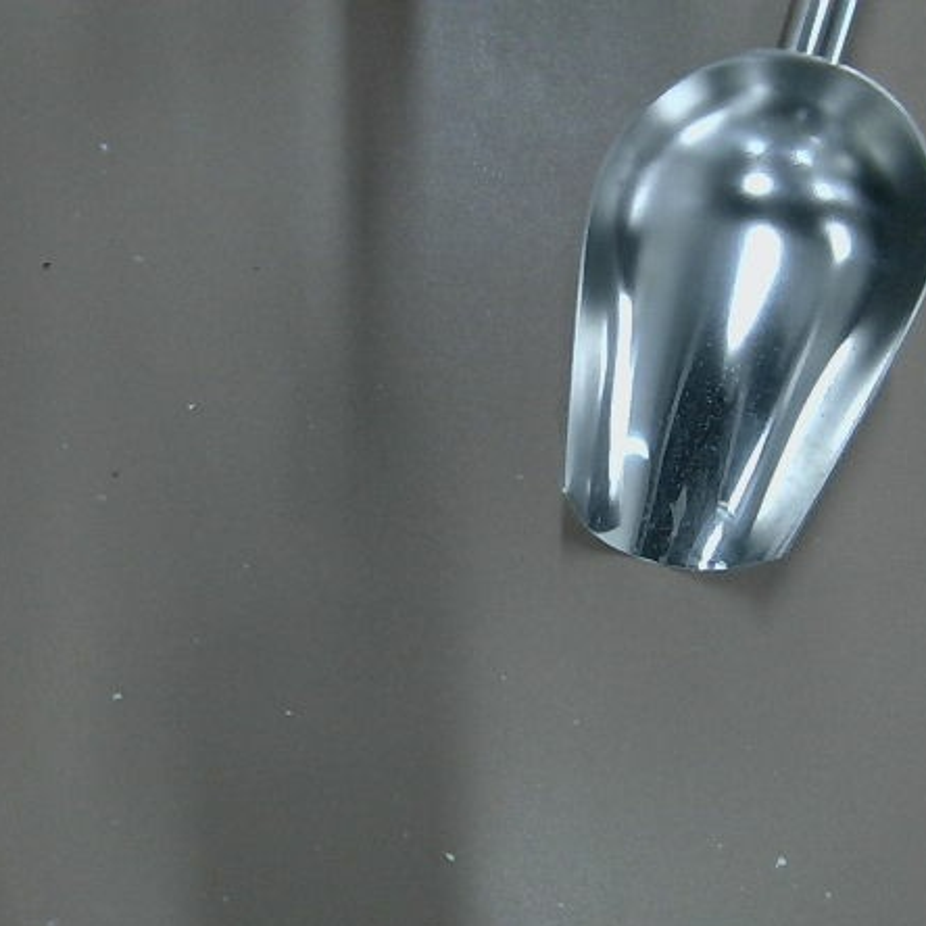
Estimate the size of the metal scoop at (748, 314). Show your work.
Actual span ≈ 14.9 cm
Endpoints: (706, 570), (793, 46)
Apparent span = √((793 − 706)² + (570 − 46)²) = 531 px
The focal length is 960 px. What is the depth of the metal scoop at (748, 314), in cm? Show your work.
Distance from the camera = focal length × actual span ÷ apparent span = 960 × 14.9 ÷ 531 = 26.9 cm
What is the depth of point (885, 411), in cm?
30.7
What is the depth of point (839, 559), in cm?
30.5
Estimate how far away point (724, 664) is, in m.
0.306
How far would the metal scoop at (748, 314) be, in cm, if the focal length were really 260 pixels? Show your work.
Distance from the camera = focal length × actual span ÷ apparent span = 260 × 14.9 ÷ 531 = 7.3 cm
